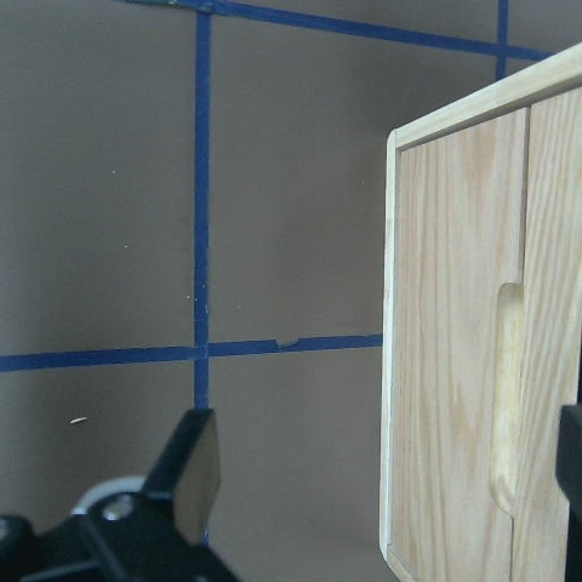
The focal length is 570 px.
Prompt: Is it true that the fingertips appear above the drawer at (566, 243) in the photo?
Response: no

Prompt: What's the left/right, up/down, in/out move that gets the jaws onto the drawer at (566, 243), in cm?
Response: 8.3 to the right, 3.9 up, 10.2 forward

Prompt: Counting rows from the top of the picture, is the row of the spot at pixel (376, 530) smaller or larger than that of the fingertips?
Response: larger

